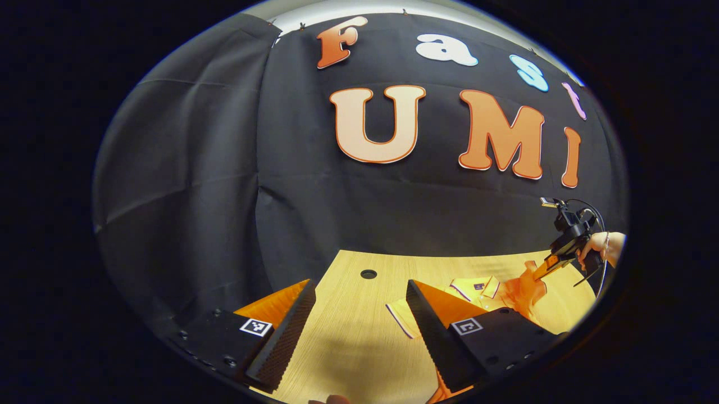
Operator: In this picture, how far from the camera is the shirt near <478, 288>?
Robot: Roughly 17.1 in
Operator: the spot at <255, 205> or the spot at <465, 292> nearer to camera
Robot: The spot at <465, 292>
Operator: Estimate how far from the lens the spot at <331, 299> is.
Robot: Roughly 18.3 in
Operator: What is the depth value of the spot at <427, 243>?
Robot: Roughly 25.9 in
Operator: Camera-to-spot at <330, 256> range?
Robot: Roughly 29.4 in
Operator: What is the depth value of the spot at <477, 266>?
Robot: Roughly 22.3 in
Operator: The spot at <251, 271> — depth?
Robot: Roughly 22.8 in
